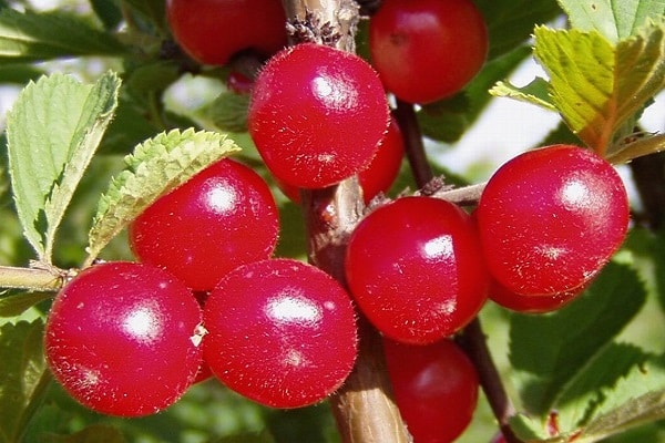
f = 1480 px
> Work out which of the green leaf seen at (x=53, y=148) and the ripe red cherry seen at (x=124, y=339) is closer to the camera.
the ripe red cherry
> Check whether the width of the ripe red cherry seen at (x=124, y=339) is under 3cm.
yes
